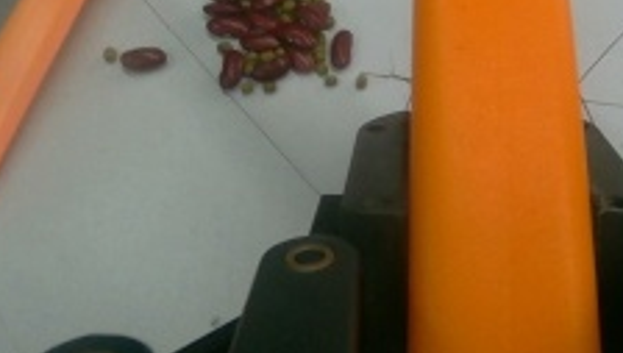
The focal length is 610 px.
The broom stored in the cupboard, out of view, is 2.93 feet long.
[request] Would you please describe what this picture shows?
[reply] A dark gripper and a wide orange bar are in front of a pale surface with thin dark lines, where a small pile of red beans and little green ones lies near the top, and part of another orange object shows at the upper left.
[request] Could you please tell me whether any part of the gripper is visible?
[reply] Yes, it is.
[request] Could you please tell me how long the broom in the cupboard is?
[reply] 2.93 feet
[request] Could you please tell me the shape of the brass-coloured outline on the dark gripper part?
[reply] An oval ring
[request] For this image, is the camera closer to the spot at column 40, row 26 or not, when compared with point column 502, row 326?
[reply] No.
